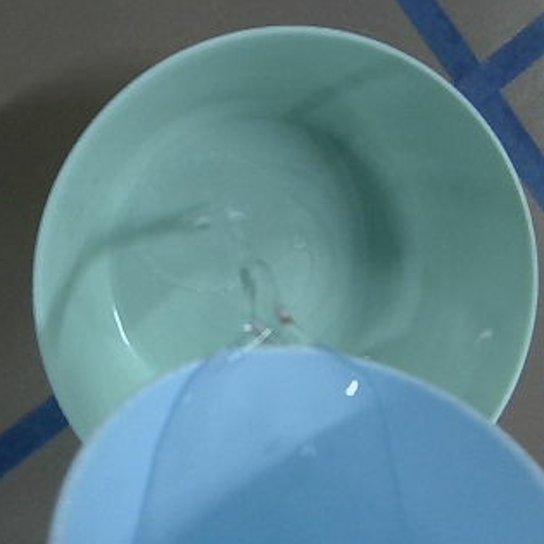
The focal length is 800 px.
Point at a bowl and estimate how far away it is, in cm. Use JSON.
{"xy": [301, 175], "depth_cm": 22.1}
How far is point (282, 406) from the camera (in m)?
0.17
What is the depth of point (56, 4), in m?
0.22
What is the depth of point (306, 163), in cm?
22.1
